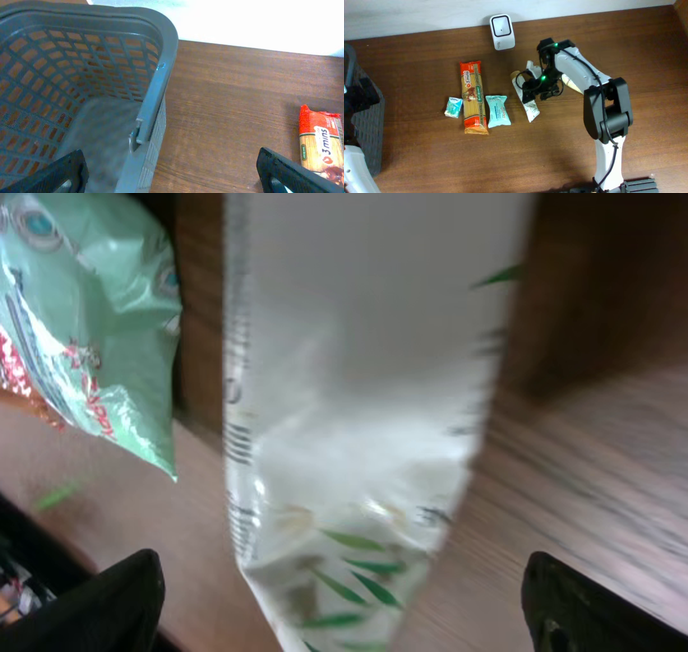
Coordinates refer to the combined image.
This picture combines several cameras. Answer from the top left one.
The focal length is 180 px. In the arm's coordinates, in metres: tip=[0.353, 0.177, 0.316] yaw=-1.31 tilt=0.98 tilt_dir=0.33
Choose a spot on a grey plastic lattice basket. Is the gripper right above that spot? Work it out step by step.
Grey plastic lattice basket: at (156, 91)
Where the gripper would land: (188, 186)
Gap right in the image ≈ -0.021 m
Gap up in the image ≈ 0.072 m
Image right, in the arm's axes = (cos(yaw), sin(yaw)) = (cos(-1.31), sin(-1.31)) = (0.258, -0.966)
Image up, in the arm's axes = (-sin(yaw), cos(yaw)) = (0.966, 0.258)
Move = gap right · image right + gap up · image up = -0.021 · (0.258, -0.966) + 0.072 · (0.966, 0.258) = (0.064, 0.039) m
Target = tip + move = (0.353, 0.177) + (0.064, 0.039) = (0.417, 0.216) m
Length of the move = √(0.064² + 0.039²) = 0.075 m
Lined up (within 0.02 m)? 0.075 ≥ 0.02, so no
